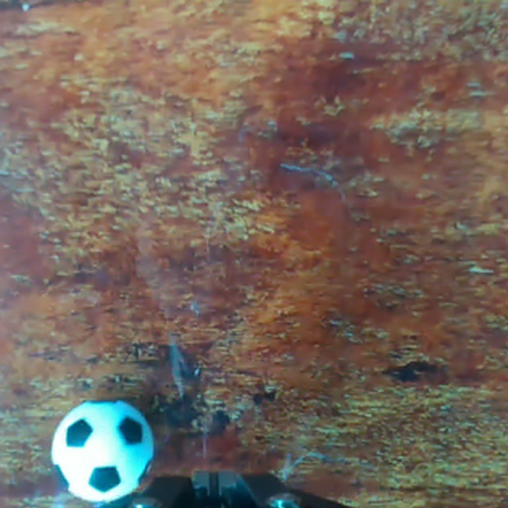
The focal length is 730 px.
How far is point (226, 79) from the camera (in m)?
0.249
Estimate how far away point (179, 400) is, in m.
0.272
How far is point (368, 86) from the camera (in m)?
0.246
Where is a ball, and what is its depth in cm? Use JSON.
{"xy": [100, 449], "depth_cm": 24.2}
